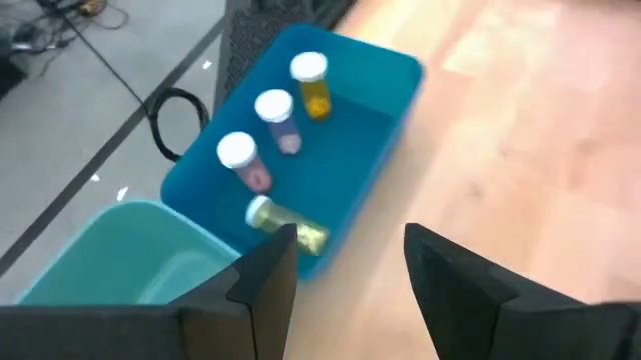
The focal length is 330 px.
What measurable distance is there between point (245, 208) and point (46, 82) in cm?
204.0

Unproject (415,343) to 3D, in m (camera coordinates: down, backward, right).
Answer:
(0.110, -0.220, 0.063)

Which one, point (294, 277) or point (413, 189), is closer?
point (294, 277)

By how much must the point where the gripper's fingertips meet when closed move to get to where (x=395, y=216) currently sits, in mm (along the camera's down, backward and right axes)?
(8, -151, 48)

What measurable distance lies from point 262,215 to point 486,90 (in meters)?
0.230

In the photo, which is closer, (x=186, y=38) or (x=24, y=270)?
(x=24, y=270)

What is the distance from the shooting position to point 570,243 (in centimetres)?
23.3

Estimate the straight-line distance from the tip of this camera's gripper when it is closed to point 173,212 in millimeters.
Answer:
133

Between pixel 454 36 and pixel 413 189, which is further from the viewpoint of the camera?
pixel 454 36

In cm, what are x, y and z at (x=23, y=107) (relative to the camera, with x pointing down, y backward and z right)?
(-38.2, -162.2, -151.2)

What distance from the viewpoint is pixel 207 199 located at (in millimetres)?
268

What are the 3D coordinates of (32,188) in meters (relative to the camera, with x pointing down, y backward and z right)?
(0.024, -1.397, -1.265)

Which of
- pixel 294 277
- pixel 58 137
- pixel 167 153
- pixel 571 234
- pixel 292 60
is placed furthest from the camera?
pixel 58 137

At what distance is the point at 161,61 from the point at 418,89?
68.01 inches

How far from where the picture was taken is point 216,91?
71.6cm

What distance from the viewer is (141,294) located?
25.2 cm

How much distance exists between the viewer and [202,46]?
162.0 centimetres

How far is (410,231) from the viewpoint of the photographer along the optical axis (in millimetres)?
101

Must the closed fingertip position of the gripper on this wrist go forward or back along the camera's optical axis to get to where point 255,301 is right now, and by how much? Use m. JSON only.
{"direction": "back", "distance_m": 0.048}

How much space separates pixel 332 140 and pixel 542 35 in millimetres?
232

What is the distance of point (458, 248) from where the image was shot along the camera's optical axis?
8.5 centimetres

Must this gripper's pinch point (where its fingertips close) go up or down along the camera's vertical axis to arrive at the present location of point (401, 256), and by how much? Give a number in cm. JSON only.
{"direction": "down", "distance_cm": 3.7}

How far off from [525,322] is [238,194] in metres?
0.258

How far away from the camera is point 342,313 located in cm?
23.5

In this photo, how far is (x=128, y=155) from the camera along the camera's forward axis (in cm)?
139.4

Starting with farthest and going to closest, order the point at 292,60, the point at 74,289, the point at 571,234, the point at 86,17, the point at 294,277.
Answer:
the point at 86,17 → the point at 292,60 → the point at 571,234 → the point at 74,289 → the point at 294,277

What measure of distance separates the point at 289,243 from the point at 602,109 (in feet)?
1.039
